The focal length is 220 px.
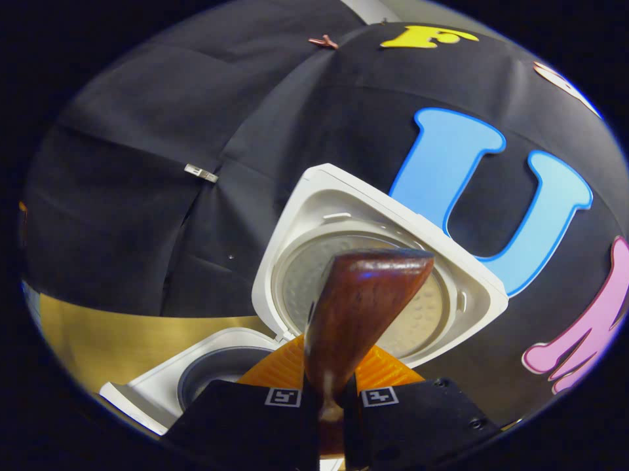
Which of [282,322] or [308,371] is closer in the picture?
[308,371]

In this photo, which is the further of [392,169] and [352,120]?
[352,120]

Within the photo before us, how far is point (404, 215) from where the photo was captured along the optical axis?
14.9 centimetres

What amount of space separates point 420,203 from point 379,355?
0.272 metres

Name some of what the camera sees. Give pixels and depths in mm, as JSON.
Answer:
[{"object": "raised lid", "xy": [322, 203], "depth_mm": 179}, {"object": "wooden spoon", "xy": [360, 307], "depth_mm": 63}]

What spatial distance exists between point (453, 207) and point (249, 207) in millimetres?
479

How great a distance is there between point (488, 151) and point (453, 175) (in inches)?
3.14

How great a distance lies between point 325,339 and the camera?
2.67 inches

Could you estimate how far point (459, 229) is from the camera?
0.831 ft

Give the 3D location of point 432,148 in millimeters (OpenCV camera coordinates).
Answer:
(186, -159, 271)

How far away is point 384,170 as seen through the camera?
1.110 feet

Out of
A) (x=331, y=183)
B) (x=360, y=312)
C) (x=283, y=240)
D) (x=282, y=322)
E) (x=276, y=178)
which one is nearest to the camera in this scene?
(x=360, y=312)

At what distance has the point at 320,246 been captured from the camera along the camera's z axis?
0.193 meters

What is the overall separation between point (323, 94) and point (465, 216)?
1.578 feet

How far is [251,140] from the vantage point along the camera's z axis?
1.719 ft

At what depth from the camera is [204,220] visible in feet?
1.854

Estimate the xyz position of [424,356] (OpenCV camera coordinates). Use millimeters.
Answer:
(116, 146, 168)

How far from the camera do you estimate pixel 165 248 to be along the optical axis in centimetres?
52.1
